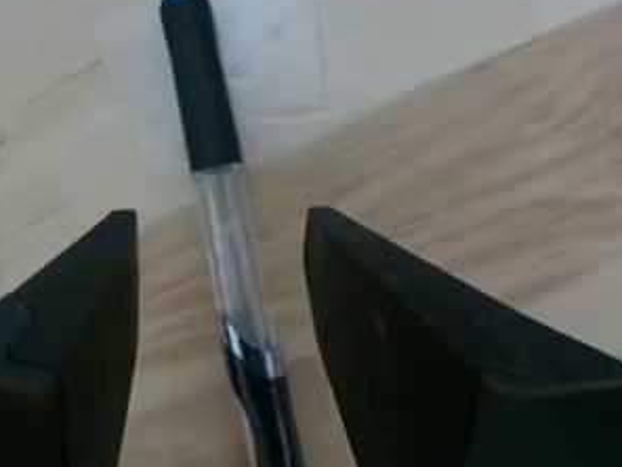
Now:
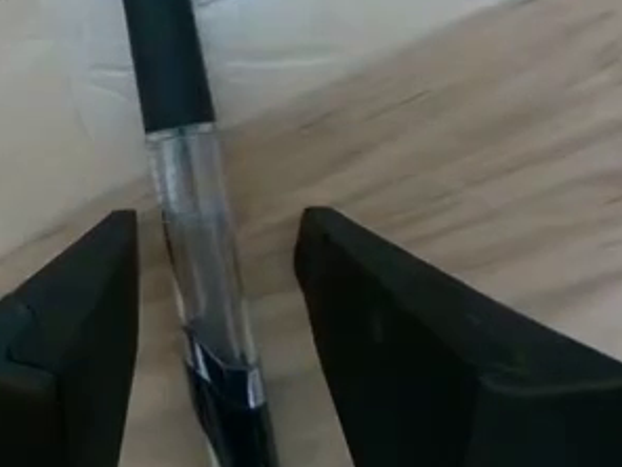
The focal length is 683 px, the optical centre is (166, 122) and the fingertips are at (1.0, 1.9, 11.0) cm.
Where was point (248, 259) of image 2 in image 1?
[271, 267]
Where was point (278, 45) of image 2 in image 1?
[291, 105]
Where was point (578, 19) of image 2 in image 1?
[519, 81]
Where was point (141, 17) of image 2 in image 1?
[188, 87]
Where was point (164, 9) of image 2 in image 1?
[202, 75]
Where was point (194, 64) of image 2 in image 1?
[226, 116]
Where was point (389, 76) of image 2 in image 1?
[377, 127]
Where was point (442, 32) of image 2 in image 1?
[416, 92]
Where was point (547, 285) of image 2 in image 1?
[505, 288]
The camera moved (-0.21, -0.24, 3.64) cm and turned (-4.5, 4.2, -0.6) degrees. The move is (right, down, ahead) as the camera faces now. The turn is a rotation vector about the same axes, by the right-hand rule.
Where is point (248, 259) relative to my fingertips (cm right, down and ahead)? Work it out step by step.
Match in image 1: (271, 267)
Lens distortion: small
Without the rotation = (271, 267) rotated by (4.5, -4.2, 0.6) degrees = (218, 212)
Parallax in y = 212 - 259 = -47 px
Pixels from centre = 212 - 122 = 90 px
Depth = (focal length * move down - pixels from centre * move ahead) / parallax = (683 * (-0.24) - 90 * 3.64) / (-47) = (-163.92 - 327.6) / (-47) = -491.52 / (-47) = 10.5 cm
Right of the camera = (x - centre x) * depth / focal length = (248 - 166) * 10.5 / 683 = 1.3 cm
Down from the camera = (y - centre y) * depth / focal length = (259 - 122) * 10.5 / 683 = 2.1 cm
Offset = (right, down, depth) - fingertips = (1.3, 2.1, 10.5) - (1.0, 1.9, 11.0) = (0.3, 0.2, -0.5) cm
If I closed now, would that point be between the fingertips? yes
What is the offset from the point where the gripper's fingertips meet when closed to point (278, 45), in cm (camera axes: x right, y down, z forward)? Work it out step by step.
Match in image 1: (291, 105)
Lens distortion: small
Without the rotation = (291, 105) rotated by (4.5, -4.2, 0.6) degrees = (241, 53)
Parallax in x = 241 - 278 = -37 px
Pixels from centre = 241 - 166 = 75 px
Depth = (focal length * move right - pixels from centre * move ahead) / parallax = (683 * (-0.21) - 75 * 3.64) / (-37) = (-143.43 - 273) / (-37) = -416.43 / (-37) = 11.3 cm
Right of the camera = (x - centre x) * depth / focal length = (278 - 166) * 11.3 / 683 = 1.9 cm
Down from the camera = (y - centre y) * depth / focal length = (45 - 122) * 11.3 / 683 = -1.3 cm
Offset = (right, down, depth) - fingertips = (1.9, -1.3, 11.3) - (1.0, 1.9, 11.0) = (0.9, -3.2, 0.3) cm
If I closed now, would that point be between the fingertips? no
